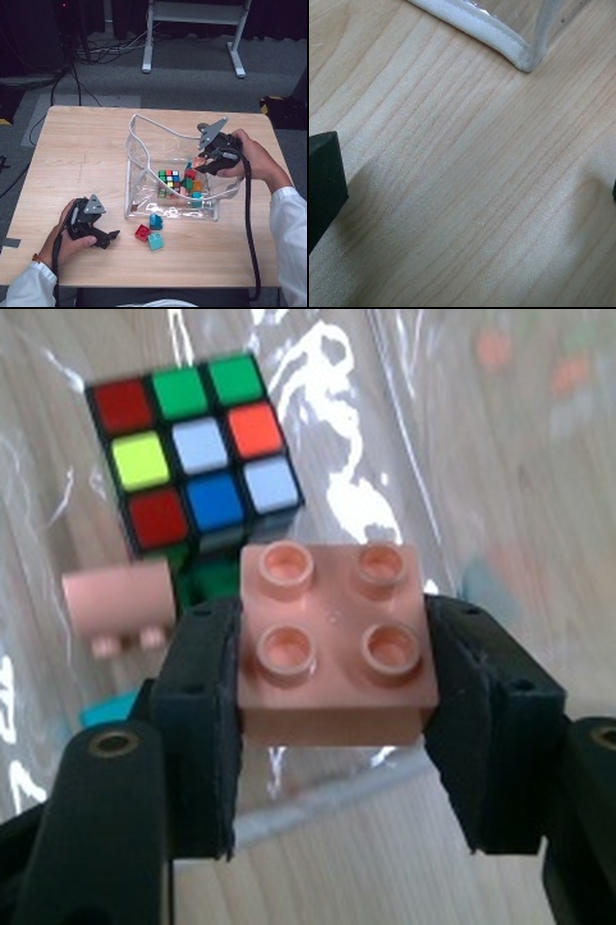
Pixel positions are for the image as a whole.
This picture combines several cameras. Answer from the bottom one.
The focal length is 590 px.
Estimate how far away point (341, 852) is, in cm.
23.0
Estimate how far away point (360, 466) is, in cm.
25.6
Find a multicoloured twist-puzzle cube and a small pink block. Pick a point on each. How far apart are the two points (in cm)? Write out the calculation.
Multicoloured twist-puzzle cube: pixel (193, 445), depth ~ 18.0 cm
Small pink block: pixel (117, 602), depth ~ 18.1 cm
Offset across the image ~ 5.3 cm
Depth offset = 18.1 - 18.0 = 0.1 cm
Distance = sqrt(offset across the image**2 + depth offset**2) = sqrt(5.3**2 + 0.1**2) = 5.3 cm
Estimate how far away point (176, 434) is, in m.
0.180
